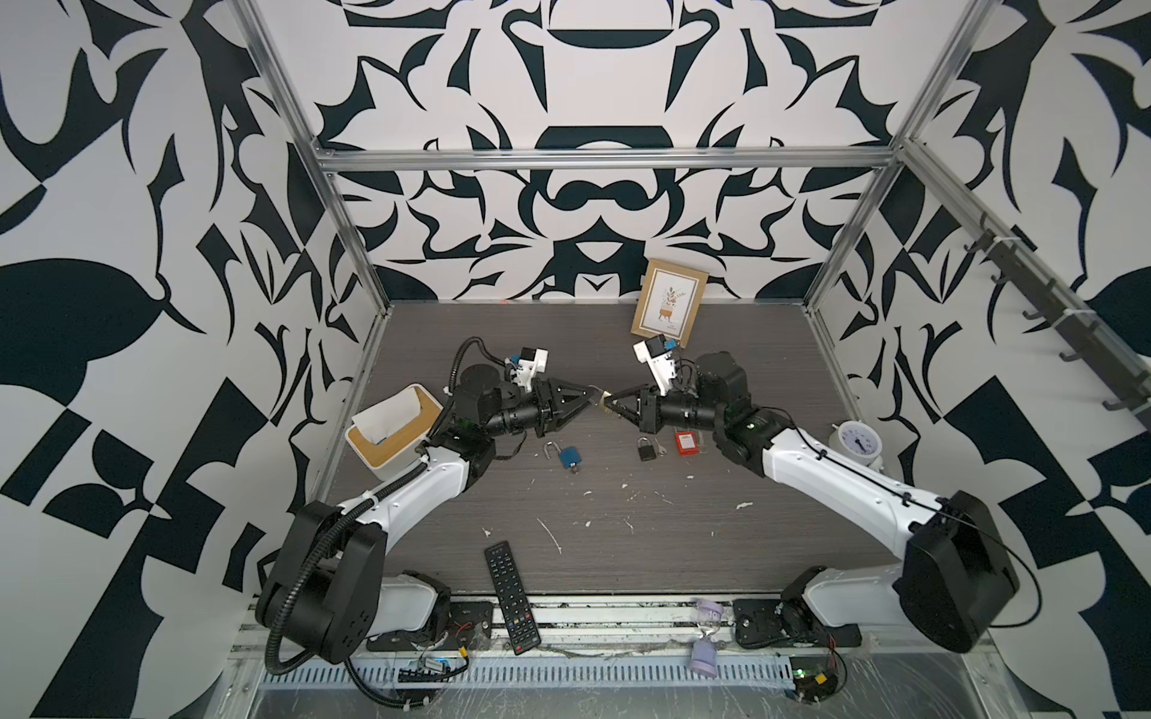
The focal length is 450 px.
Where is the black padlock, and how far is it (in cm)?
(646, 450), 96.3 cm
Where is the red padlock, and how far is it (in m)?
(686, 443), 0.961 m
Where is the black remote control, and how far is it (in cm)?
(523, 630), 73.6 cm
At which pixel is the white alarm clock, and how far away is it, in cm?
(856, 440), 94.8 cm
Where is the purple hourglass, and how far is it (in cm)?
(704, 654), 71.3 cm
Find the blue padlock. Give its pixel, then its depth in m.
(570, 457), 0.952 m
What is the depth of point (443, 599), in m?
0.668
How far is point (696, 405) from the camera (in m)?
0.683
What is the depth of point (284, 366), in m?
0.886
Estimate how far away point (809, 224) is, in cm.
111.3
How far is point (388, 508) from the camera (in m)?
0.484
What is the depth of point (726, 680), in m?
0.711
